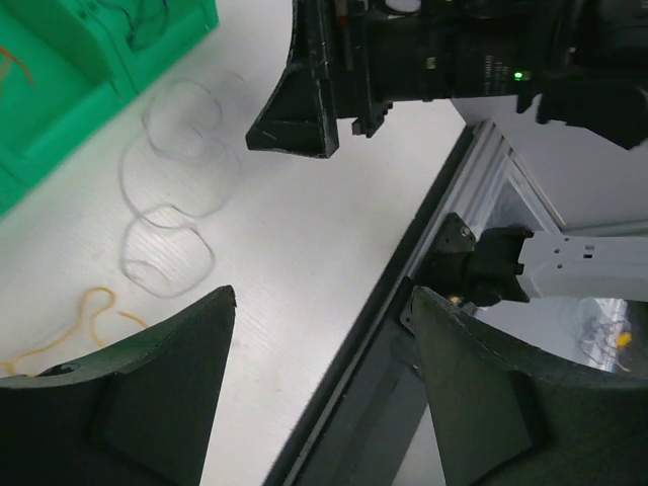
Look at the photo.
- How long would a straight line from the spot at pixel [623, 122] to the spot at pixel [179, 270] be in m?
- The estimated distance from the spot at pixel [179, 270] to the spot at pixel [623, 122] is 0.364 meters.
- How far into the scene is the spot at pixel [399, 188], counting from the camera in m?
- From where the picture was taken, the spot at pixel [399, 188] is about 0.556 meters away.
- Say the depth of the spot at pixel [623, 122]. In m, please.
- From the lens, the spot at pixel [623, 122] is about 0.225 meters away.
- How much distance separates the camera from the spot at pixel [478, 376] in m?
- The spot at pixel [478, 376] has a depth from the camera of 0.087 meters.
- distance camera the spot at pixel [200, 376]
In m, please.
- Looking through the camera, the spot at pixel [200, 376] is about 0.112 meters away.
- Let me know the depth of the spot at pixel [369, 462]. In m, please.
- In camera coordinates, the spot at pixel [369, 462] has a depth of 0.482 meters.
